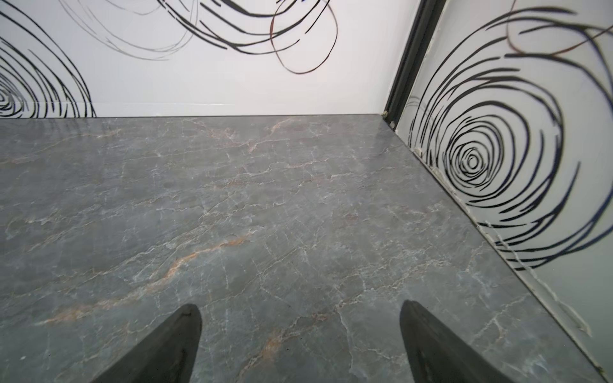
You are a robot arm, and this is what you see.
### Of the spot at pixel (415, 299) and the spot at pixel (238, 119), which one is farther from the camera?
The spot at pixel (238, 119)

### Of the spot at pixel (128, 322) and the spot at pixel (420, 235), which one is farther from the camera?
The spot at pixel (420, 235)

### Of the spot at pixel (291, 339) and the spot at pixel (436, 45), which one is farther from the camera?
The spot at pixel (436, 45)

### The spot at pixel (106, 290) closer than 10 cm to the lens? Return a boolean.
False

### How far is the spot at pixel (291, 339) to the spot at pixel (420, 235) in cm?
17.8 cm

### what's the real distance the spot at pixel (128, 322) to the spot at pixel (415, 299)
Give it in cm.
24.7 cm

